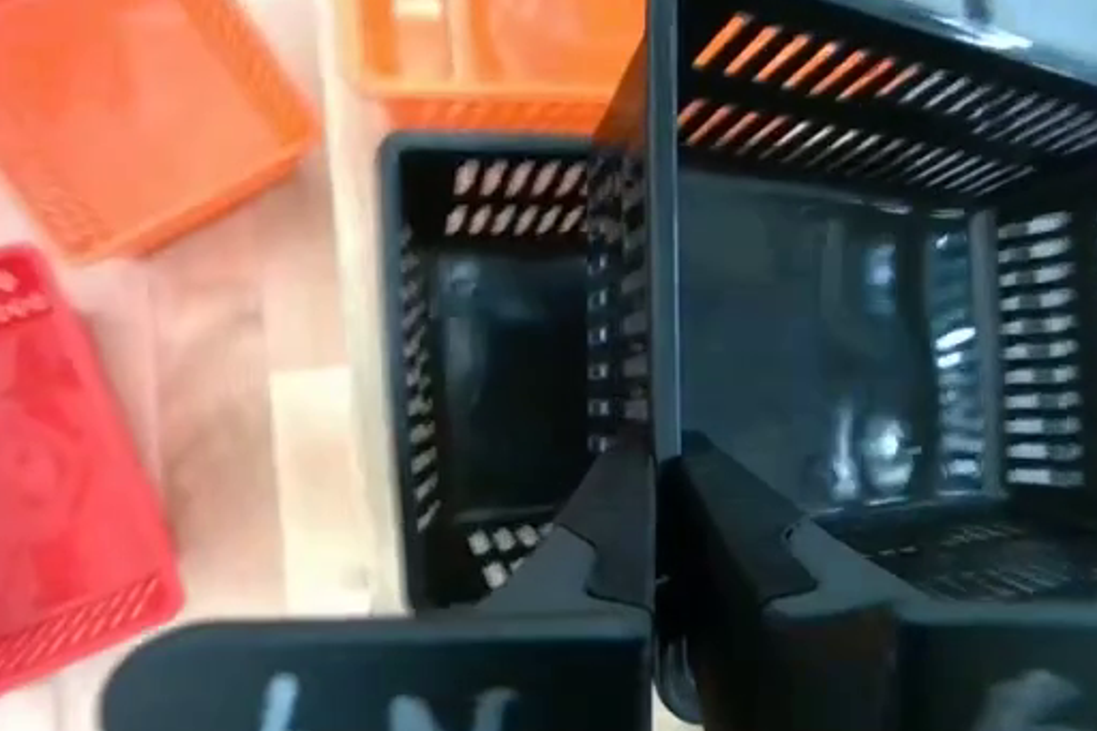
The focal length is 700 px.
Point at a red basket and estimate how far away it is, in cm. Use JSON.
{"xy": [37, 549], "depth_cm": 29.6}
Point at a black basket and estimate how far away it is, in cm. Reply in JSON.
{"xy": [995, 356], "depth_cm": 24.2}
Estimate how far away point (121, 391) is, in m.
0.310
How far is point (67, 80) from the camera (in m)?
0.309
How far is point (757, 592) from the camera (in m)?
0.063
